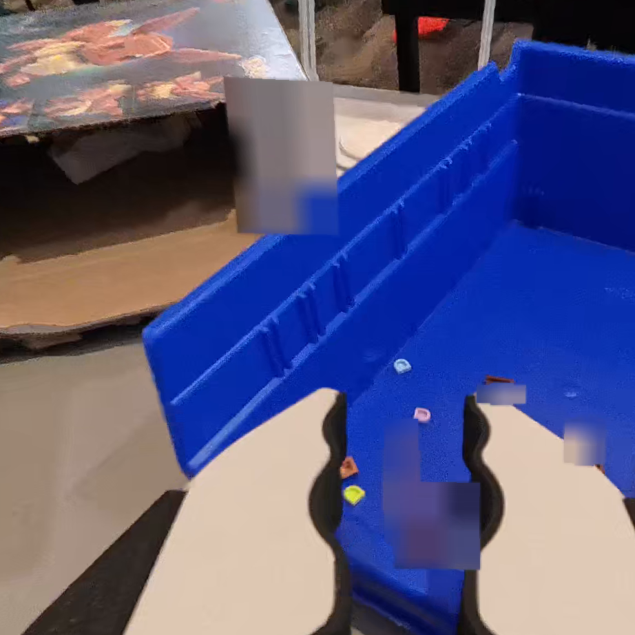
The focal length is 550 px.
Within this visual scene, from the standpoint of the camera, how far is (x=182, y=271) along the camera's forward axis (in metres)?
0.390

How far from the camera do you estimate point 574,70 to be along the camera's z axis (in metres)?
0.319

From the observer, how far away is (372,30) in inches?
128.60

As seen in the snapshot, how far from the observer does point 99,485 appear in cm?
27.1

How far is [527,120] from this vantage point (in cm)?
34.7

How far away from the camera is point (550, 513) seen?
0.266ft

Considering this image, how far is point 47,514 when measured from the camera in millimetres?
263

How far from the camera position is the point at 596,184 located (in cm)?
33.6

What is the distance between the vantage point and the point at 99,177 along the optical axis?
0.510 meters
